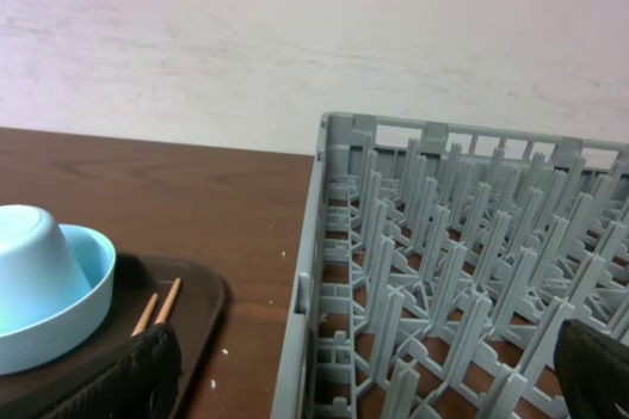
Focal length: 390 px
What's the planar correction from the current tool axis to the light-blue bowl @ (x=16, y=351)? Left 20.8 cm, down 10.2 cm.
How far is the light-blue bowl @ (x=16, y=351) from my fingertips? 25.3 cm.
